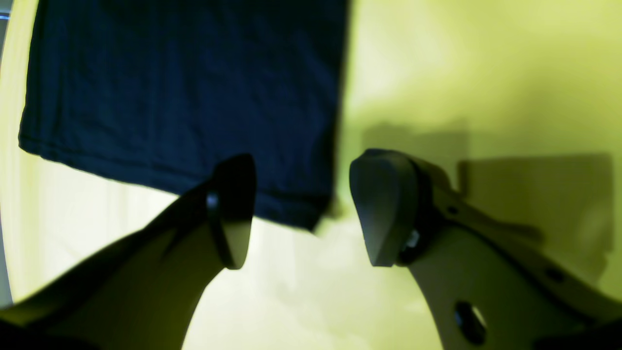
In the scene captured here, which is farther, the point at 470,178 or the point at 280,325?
the point at 280,325

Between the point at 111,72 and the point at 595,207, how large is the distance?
308 millimetres

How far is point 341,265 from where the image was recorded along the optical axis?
0.433 feet

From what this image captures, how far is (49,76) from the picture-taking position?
0.270 metres

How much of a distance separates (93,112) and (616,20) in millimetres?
333

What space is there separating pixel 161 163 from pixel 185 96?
5.6 centimetres

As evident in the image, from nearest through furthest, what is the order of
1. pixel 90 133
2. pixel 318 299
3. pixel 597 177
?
pixel 597 177, pixel 318 299, pixel 90 133

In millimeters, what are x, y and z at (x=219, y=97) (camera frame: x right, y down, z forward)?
(-59, -49, 162)

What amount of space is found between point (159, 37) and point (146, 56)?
19 millimetres

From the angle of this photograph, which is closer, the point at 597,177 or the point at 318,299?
the point at 597,177

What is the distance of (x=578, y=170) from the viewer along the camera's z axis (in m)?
0.088

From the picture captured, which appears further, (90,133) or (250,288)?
(90,133)

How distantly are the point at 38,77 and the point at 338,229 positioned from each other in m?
0.376

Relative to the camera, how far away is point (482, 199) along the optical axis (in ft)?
0.334

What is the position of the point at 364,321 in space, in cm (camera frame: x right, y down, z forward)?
(2.3, 7.1, 12.9)

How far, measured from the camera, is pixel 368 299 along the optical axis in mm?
127

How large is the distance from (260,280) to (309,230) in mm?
48

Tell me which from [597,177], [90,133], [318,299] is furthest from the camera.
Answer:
[90,133]

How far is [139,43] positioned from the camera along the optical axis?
0.639ft

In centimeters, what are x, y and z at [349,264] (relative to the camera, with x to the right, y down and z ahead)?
(1.6, 4.3, 13.0)

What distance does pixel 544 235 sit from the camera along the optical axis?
3.68 inches

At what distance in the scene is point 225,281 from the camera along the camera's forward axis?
0.173m

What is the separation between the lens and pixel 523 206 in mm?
96
